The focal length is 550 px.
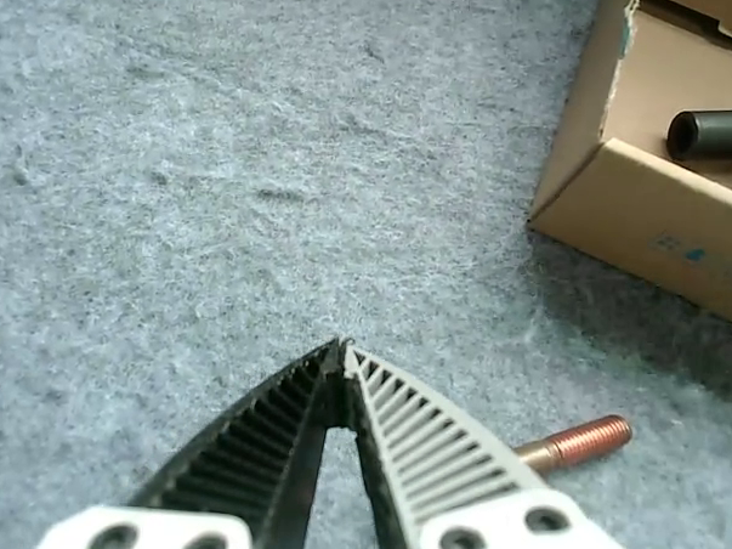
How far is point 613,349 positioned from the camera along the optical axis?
179 mm

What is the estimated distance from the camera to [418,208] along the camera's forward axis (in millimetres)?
189

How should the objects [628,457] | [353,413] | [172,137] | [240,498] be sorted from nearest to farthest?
[240,498]
[353,413]
[628,457]
[172,137]

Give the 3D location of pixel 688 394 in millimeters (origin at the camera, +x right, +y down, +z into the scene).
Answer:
(105, 39, 176)

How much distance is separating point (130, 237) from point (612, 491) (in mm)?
166

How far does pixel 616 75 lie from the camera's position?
0.504 feet

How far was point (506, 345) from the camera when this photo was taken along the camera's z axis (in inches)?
6.88

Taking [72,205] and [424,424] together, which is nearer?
[424,424]

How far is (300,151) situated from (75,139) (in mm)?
73

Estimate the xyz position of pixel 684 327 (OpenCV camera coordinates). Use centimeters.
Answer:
(10.8, 1.8, 18.5)

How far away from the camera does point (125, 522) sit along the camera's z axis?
0.074 meters

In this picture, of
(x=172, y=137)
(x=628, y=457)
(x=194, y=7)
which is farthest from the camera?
(x=194, y=7)

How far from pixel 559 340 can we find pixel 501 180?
0.061 meters

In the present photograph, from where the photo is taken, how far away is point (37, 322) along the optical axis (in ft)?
0.527

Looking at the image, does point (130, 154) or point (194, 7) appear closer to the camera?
point (130, 154)

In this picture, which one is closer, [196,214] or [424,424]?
[424,424]

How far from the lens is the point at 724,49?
230 millimetres

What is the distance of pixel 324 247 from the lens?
179 millimetres

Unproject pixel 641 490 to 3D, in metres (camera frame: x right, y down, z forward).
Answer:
(0.083, 0.065, 0.164)

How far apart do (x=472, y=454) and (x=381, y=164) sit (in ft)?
0.408

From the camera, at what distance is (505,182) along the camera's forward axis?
197 mm

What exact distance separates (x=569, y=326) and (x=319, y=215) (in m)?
0.091

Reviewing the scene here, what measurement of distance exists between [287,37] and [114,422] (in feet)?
0.483
